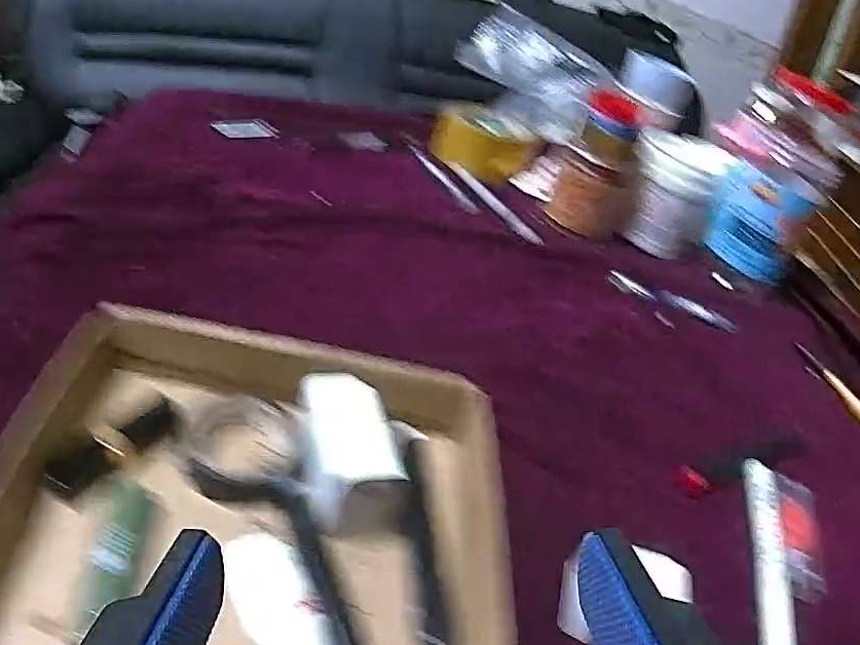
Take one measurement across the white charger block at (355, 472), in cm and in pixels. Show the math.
Physical span ~ 7.2 cm
Edge pixels: (347, 374), (360, 532)
Span in pixels = sqrt((360 - 347)**2 + (532 - 374)**2) = 159 px
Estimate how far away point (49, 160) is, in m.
1.198
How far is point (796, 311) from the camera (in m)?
0.561
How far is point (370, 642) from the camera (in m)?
0.240
